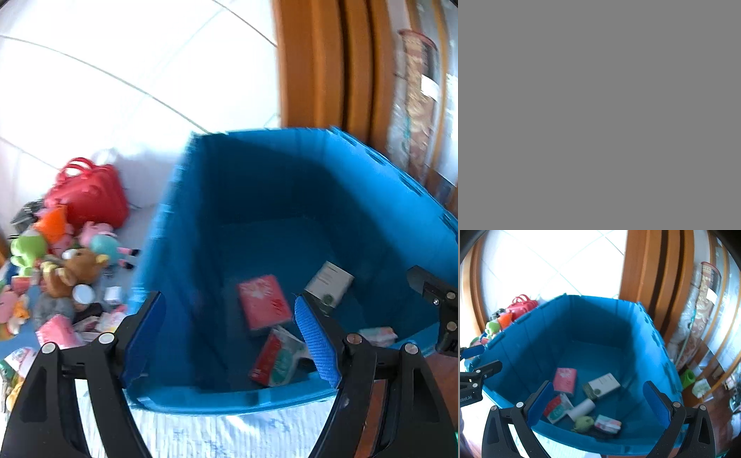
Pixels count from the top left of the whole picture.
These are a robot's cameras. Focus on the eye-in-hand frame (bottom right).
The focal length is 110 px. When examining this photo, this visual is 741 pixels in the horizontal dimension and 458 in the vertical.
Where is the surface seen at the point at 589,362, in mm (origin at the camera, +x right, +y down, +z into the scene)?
(-50, 66, 532)

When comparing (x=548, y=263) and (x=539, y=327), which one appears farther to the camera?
(x=548, y=263)

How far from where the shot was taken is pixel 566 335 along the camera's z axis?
583 mm

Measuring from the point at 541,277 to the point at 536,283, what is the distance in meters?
0.060

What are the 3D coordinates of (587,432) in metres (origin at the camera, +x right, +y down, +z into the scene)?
(-0.040, 0.279, 0.282)

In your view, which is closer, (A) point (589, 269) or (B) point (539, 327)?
(B) point (539, 327)

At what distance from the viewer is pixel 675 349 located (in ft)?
2.472

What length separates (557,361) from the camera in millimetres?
513

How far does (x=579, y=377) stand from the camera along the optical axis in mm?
464

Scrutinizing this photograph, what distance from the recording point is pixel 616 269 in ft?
1.759

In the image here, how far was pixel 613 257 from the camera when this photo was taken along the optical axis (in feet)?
1.589

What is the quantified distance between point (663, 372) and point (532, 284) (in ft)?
3.095

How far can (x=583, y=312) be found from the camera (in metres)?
0.539

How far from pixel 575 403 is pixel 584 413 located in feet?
0.206

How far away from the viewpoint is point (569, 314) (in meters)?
0.551

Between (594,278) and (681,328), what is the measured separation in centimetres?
71.8
